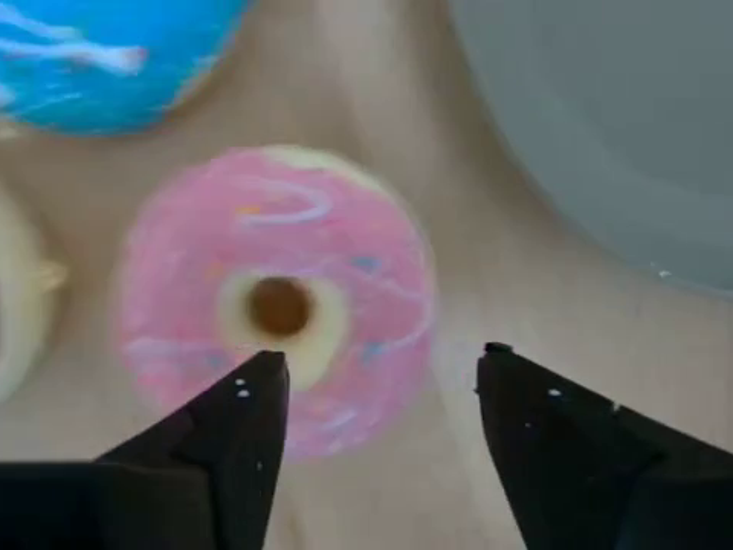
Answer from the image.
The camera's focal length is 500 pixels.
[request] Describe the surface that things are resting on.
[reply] Things are resting on a light, beige, wood-like surface.
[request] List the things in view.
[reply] donuts, a grey plate, black gripper fingers
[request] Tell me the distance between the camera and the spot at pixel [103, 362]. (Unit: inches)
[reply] 6
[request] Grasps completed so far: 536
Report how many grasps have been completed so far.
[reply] 536 grasps
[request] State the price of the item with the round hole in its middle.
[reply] I can't tell its price from the photo.
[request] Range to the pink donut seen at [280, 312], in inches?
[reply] 6
